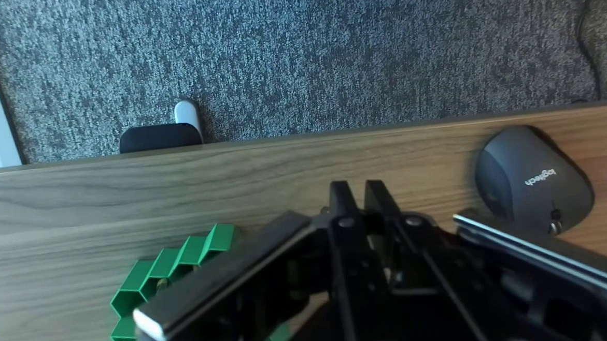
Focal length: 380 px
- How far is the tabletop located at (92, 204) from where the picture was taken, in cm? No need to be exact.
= 29
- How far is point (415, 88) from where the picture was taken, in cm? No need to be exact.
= 102
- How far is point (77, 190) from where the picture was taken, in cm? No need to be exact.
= 29
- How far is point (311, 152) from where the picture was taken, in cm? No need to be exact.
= 29
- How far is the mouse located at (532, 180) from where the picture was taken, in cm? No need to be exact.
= 28
